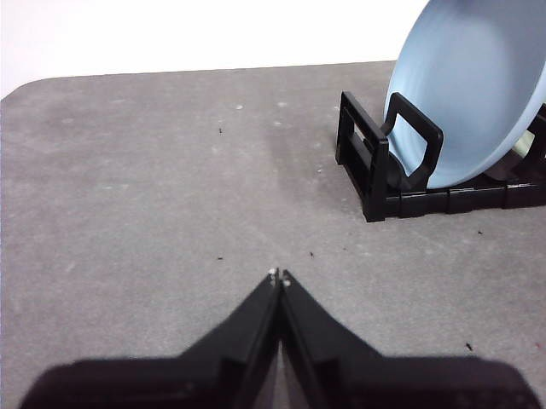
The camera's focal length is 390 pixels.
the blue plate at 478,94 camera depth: 327 mm
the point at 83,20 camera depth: 644 mm
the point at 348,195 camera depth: 371 mm
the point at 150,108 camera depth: 558 mm
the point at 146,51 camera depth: 681 mm
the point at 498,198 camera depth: 343 mm
